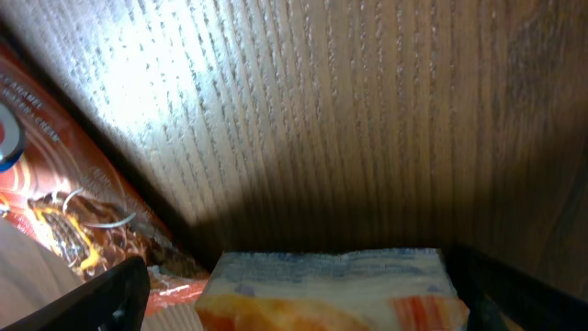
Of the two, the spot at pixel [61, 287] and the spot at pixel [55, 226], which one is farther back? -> spot at pixel [61, 287]
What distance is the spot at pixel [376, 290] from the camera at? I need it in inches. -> 3.2
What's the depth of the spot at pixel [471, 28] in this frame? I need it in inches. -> 2.7
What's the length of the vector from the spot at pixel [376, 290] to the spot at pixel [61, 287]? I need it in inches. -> 5.7
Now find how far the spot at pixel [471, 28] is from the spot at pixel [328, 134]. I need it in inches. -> 1.7
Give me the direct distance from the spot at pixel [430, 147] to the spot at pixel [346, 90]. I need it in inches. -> 1.1
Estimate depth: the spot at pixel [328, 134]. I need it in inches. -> 3.4
